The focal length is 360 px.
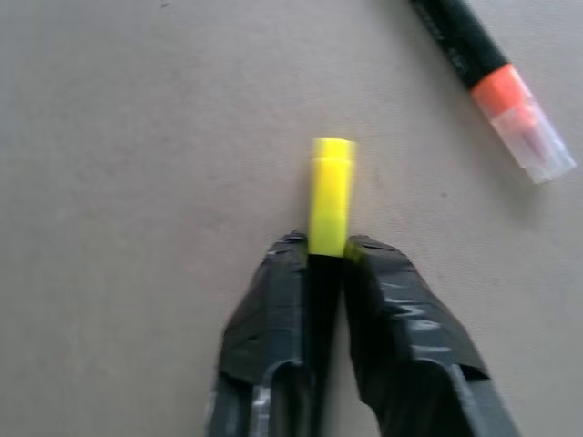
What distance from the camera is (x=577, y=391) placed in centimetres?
9.8

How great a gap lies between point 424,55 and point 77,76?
0.343 ft

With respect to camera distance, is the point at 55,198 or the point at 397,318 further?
the point at 55,198

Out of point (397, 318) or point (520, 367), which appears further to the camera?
point (520, 367)

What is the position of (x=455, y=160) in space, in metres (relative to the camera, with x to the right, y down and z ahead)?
(0.050, -0.017, 0.106)

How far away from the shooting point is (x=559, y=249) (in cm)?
10.3

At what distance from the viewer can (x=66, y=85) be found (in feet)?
0.346

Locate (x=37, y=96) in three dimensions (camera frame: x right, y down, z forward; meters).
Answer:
(-0.073, -0.036, 0.105)

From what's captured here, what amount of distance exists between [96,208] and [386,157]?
8.4 centimetres

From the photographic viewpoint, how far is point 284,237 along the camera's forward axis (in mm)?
91

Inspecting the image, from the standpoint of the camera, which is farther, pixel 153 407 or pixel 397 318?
pixel 153 407

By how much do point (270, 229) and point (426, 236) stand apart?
0.148 feet

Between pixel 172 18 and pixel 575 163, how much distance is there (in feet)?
0.418

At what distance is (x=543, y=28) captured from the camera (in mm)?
109

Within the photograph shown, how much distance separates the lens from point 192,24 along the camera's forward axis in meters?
0.108

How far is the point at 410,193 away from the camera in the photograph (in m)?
0.105

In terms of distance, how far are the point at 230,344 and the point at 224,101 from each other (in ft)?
0.235

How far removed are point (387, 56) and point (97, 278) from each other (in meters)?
0.106

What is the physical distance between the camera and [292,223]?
0.337 feet

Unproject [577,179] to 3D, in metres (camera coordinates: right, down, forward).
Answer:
(0.087, -0.011, 0.105)

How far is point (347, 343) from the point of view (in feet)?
0.290
